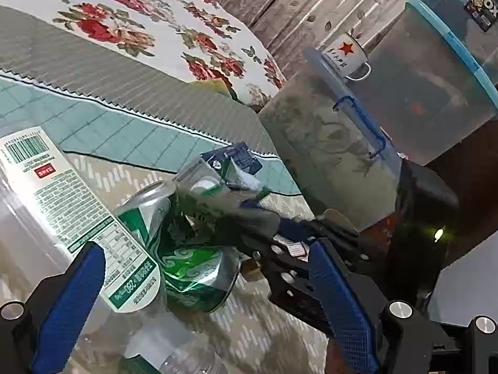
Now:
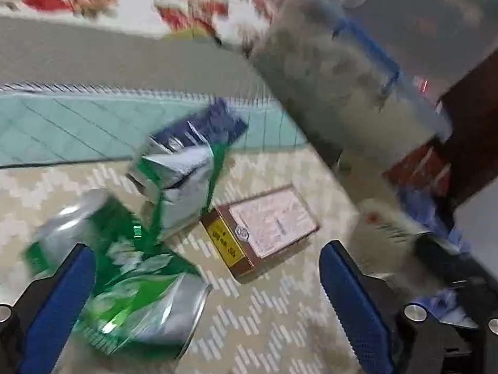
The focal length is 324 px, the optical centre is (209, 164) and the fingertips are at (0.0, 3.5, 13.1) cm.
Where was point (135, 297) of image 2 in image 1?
[190, 259]
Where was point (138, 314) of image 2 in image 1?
[194, 270]
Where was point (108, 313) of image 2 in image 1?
[171, 269]
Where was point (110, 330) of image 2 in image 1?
[177, 278]
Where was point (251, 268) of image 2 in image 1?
[257, 269]
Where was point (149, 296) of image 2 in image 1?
[201, 259]
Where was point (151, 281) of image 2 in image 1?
[201, 249]
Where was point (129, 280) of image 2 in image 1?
[184, 248]
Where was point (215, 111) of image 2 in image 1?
[241, 149]
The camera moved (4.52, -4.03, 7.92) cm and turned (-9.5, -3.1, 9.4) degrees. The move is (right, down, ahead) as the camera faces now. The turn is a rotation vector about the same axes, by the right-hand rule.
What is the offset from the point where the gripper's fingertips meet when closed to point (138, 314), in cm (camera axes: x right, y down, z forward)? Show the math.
In image 1: (194, 270)
Lens distortion: too large to triangulate
Depth ≈ 14.3 cm
Right of the camera ≈ -3.5 cm
Down from the camera ≈ 7.3 cm
From the fingertips = (right, down, depth) - fingertips = (-3.5, 7.3, 14.3) - (0.0, 3.5, 13.1) = (-3.5, 3.8, 1.2) cm
Between the fingers? no
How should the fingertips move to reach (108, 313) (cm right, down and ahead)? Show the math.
In image 1: (171, 269)
Lens distortion: too large to triangulate
Depth ≈ 14.0 cm
Right of the camera ≈ -4.9 cm
Down from the camera ≈ 7.3 cm
From the fingertips = (right, down, depth) - fingertips = (-4.9, 7.3, 14.0) - (0.0, 3.5, 13.1) = (-4.9, 3.8, 0.9) cm
Between the fingers? no
